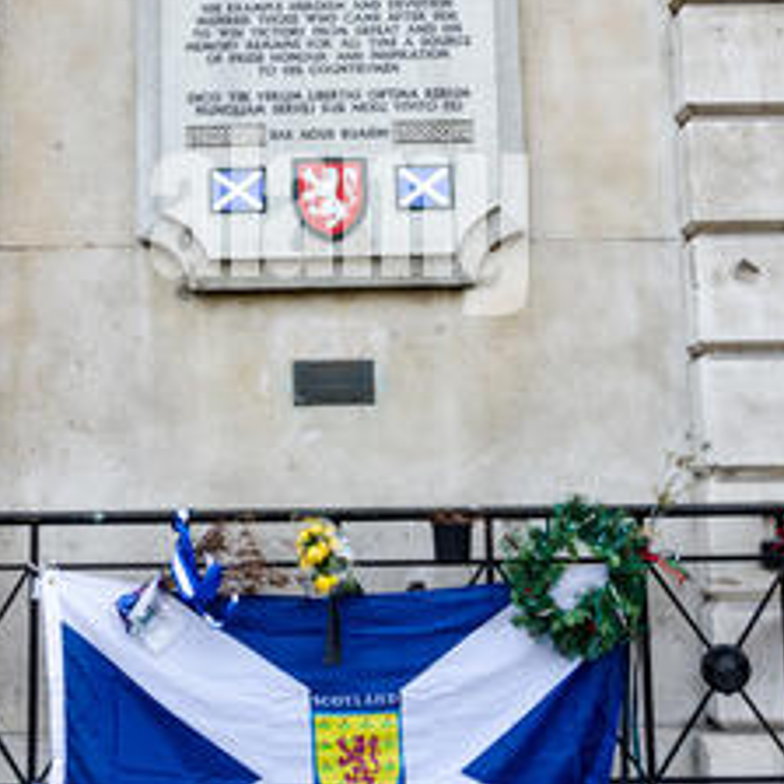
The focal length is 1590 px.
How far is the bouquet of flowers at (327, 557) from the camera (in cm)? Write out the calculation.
Edge pixels: (314, 517), (337, 597)
Physical size ≈ 34.4 cm
Size in the image = sqrt((337 - 314)^2 + (597 - 517)^2) = 83 px
Depth = focal length * physical size / size in the image = 1590 * 34.4 / 83 = 659.0 cm
